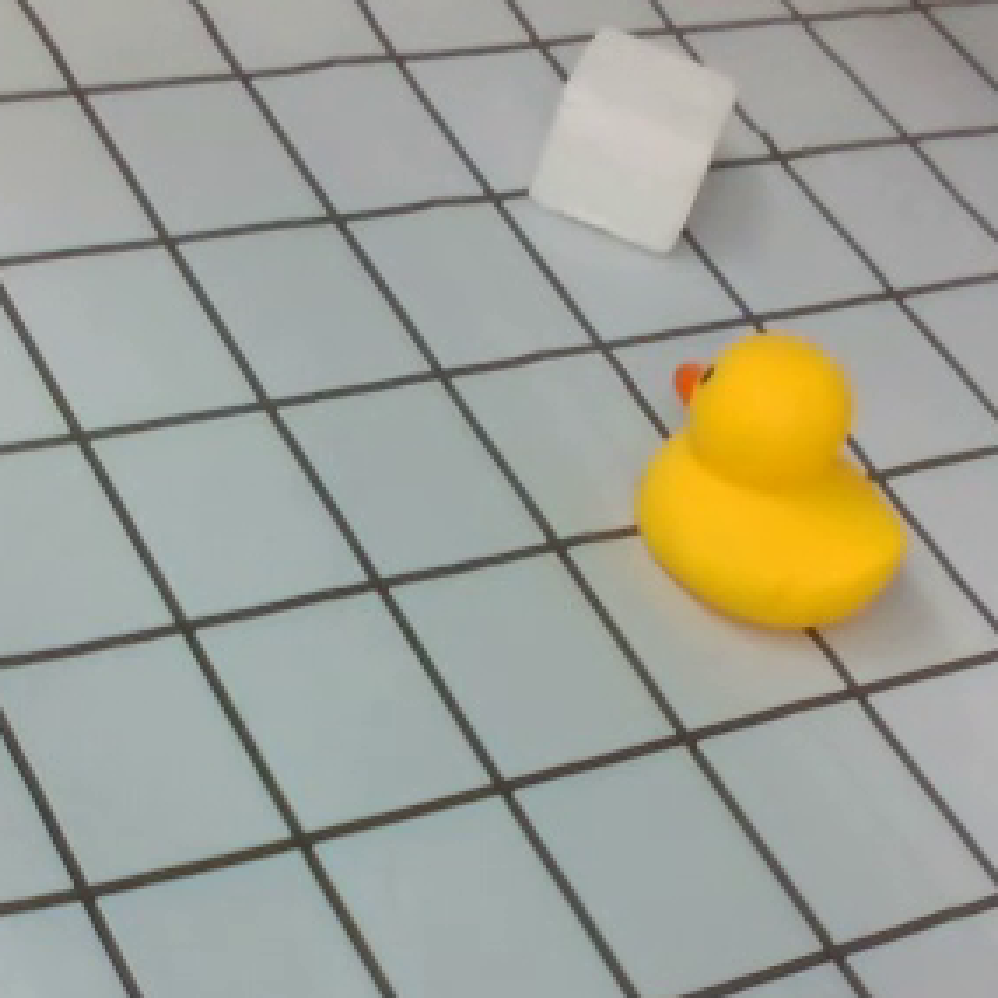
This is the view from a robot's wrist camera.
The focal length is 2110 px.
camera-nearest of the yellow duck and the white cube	The yellow duck
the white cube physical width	0.04 m
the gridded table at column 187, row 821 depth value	0.35 m
